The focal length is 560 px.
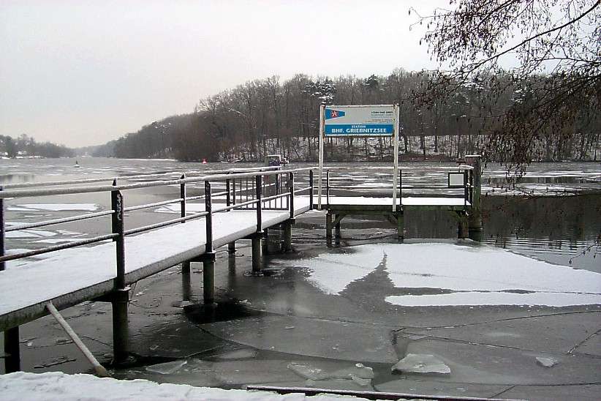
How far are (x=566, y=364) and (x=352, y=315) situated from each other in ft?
8.15

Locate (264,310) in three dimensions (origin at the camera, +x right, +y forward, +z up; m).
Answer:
(-0.46, 7.20, -1.40)

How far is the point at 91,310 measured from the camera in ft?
24.7

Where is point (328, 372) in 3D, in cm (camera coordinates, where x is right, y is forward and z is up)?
(25, 493, -150)

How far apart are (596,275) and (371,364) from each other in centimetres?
545

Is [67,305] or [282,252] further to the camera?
[282,252]

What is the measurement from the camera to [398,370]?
16.3 ft

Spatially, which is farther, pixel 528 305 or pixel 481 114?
pixel 528 305

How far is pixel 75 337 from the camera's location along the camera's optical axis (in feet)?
14.4

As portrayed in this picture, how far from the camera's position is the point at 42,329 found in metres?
6.67

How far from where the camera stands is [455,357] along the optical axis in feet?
17.4

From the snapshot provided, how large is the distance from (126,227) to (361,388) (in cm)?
1084

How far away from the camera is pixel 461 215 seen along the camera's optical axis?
546 inches

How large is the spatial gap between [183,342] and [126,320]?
737 mm

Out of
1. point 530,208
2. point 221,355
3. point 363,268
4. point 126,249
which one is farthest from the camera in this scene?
point 530,208

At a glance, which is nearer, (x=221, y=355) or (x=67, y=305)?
(x=67, y=305)

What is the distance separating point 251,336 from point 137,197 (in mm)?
21864

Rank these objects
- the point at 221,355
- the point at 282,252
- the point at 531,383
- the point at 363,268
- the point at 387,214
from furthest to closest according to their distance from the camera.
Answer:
the point at 387,214
the point at 282,252
the point at 363,268
the point at 221,355
the point at 531,383

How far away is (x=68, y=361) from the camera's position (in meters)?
5.52

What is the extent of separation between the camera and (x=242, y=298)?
7.89 metres

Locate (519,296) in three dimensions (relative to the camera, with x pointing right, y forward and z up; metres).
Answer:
(2.96, 7.64, -1.30)

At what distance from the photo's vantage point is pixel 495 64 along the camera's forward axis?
4812 mm

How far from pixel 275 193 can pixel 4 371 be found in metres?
10.4
